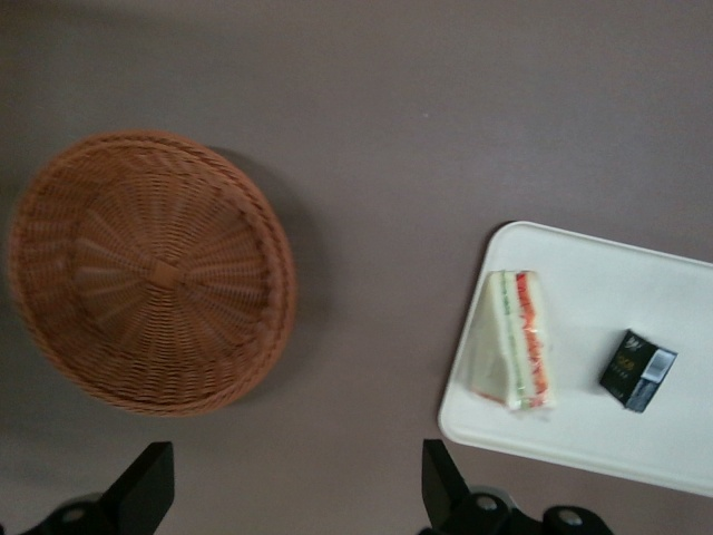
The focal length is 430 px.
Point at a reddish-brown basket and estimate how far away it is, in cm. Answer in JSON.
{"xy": [150, 273], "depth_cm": 46.8}
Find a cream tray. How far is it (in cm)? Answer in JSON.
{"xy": [656, 435], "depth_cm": 49.7}
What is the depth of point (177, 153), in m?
0.397
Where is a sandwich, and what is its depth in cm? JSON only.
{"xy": [516, 354], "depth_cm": 41.9}
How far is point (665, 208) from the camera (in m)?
0.445
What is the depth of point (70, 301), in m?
0.475
